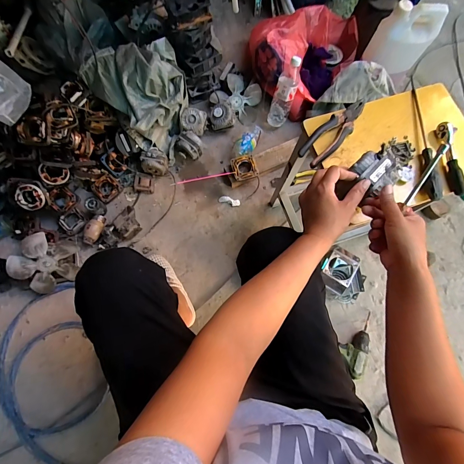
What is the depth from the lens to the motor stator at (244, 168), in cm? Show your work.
Edges: (230, 168), (257, 168)
Actual span parallel to the image plane ≈ 9.0 cm
Span in the image = 257 − 230 = 27 px
Focal length ≈ 280 px
Distance from the camera = focal length × actual span / span in the image = 280 × 9.0 / 27 = 93.3 cm
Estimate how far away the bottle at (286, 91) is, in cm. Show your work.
Edges: (296, 55), (274, 127)
Actual span parallel to the image plane ≈ 25.6 cm
Span in the image = √((296 − 274)² + (127 − 55)²) = 75 px
Distance from the camera = focal length × actual span / span in the image = 280 × 25.6 / 75 = 95.6 cm
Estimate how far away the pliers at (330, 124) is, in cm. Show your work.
Edges: (304, 156), (359, 101)
Actual span parallel to the image plane ≈ 15.3 cm
Span in the image = √((359 − 304)² + (156 − 101)²) = 78 px
Distance from the camera = focal length × actual span / span in the image = 280 × 15.3 / 78 = 54.9 cm
